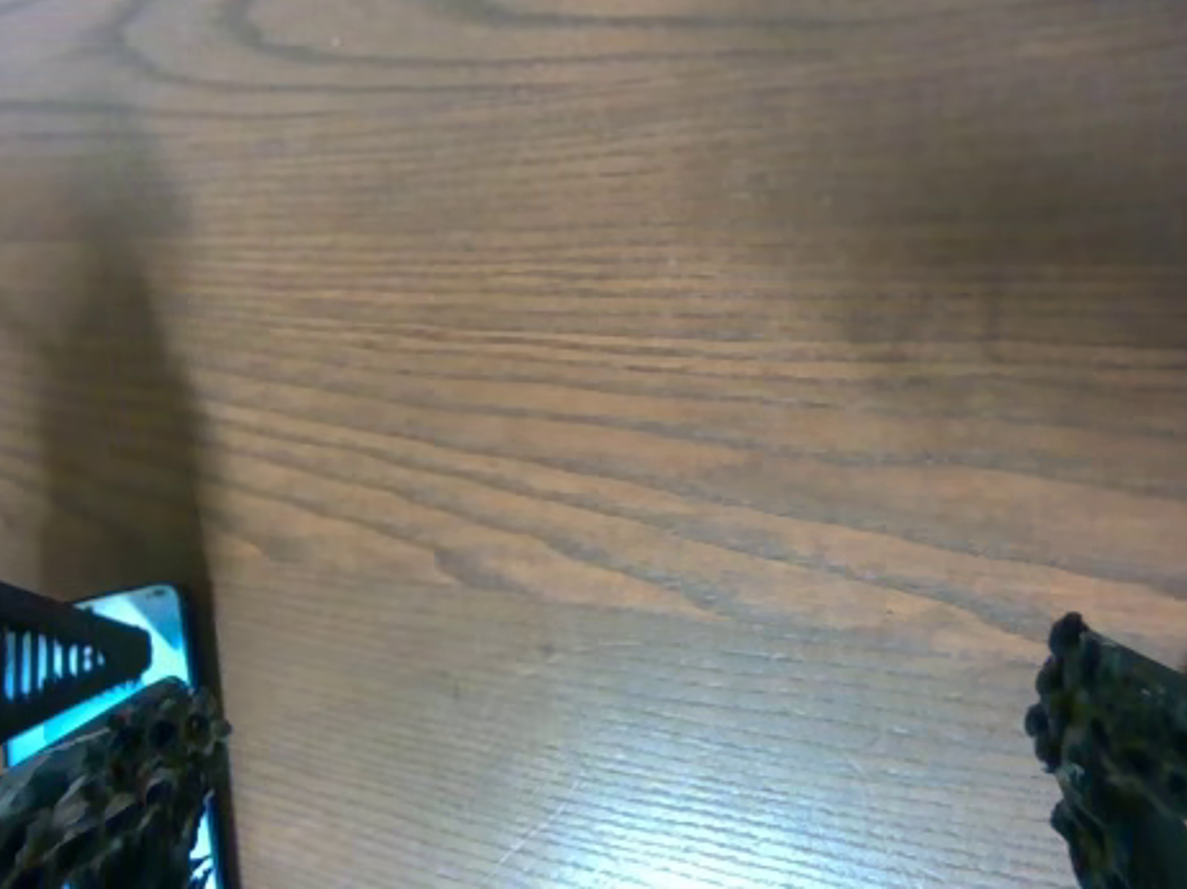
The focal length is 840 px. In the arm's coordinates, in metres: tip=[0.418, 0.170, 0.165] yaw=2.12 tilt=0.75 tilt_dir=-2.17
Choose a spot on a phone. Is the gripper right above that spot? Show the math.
Phone: at (150, 607)
Spot straight below the gripper: (798, 668)
Gap right in the picture: about -0.248 m
Gap up in the picture: about 0.020 m
Picture right, in the arm's axes = (cos(yaw), sin(yaw)) = (cos(2.12), sin(2.12)) = (-0.522, 0.853)
Picture up, in the arm's axes = (-sin(yaw), cos(yaw)) = (-0.853, -0.522)
Move = gap right * picture right + gap up * picture up = -0.248 * (-0.522, 0.853) + 0.020 * (-0.853, -0.522) = (0.112, -0.222) m
Target = tip + move = (0.418, 0.170) + (0.112, -0.222) = (0.530, -0.052) m
Length of the move = sqrt(0.112^2 + (-0.222)^2) = 0.249 m
Lined up (within 0.02 m)? 0.249 >= 0.02, so no
